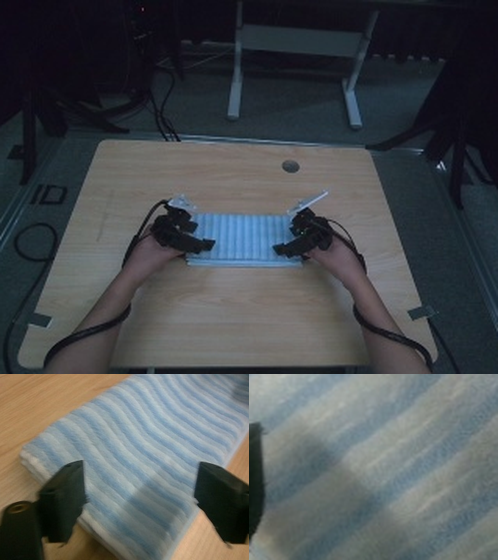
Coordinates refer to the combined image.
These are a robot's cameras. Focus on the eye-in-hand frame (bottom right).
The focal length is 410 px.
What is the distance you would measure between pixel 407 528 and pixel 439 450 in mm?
27

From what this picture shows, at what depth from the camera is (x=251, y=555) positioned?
0.427ft

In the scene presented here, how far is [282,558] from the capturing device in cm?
12.9

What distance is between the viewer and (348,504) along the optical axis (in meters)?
0.13

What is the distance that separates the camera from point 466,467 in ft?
0.43

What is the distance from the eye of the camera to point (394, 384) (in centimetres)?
13.9

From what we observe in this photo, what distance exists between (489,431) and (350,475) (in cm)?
4.6

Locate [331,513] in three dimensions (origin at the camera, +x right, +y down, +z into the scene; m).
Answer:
(-0.013, 0.014, 0.131)

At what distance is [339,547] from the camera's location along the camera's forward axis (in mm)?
129

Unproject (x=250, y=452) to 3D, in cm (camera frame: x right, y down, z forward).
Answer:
(-2.6, -0.3, 8.7)

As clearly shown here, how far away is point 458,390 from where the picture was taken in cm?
13.7

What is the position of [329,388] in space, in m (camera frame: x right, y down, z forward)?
(-0.015, -0.027, 0.140)

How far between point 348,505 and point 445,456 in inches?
1.36

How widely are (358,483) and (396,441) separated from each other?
0.02 meters

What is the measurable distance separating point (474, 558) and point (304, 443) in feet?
0.21

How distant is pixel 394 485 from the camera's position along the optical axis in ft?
0.43

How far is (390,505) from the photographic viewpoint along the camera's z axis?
0.13 m

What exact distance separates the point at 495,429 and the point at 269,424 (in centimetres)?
7.4
